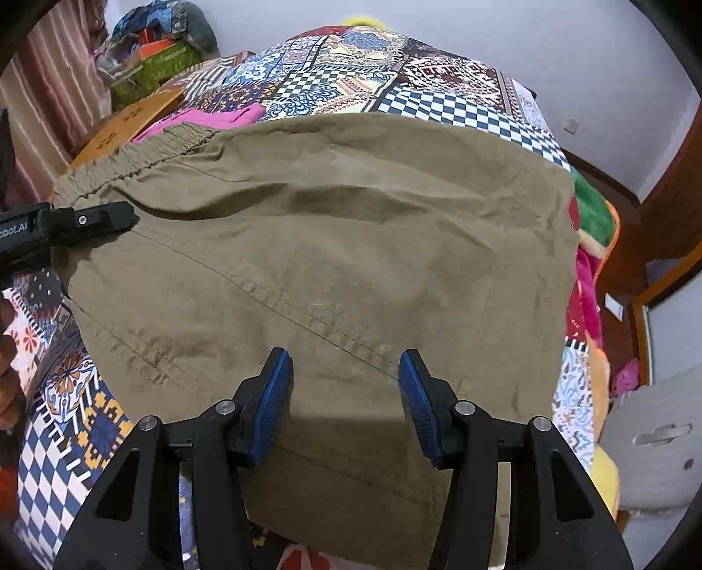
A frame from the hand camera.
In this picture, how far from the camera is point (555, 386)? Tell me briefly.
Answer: Looking through the camera, point (555, 386) is about 125 mm away.
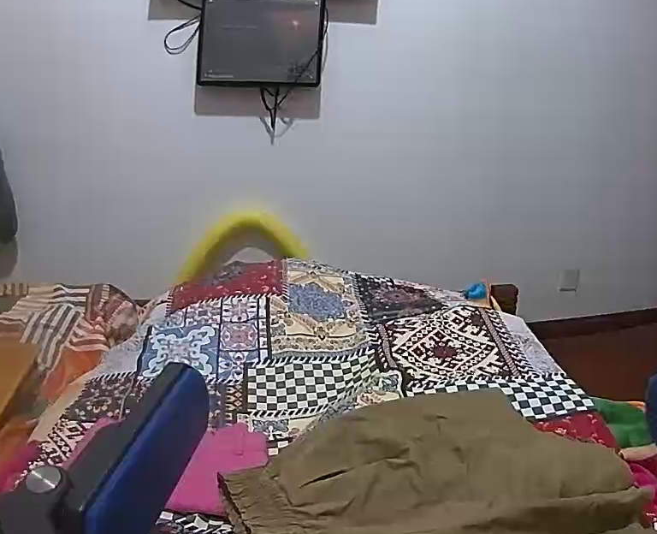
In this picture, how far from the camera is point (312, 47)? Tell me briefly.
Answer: Looking through the camera, point (312, 47) is about 1546 mm away.
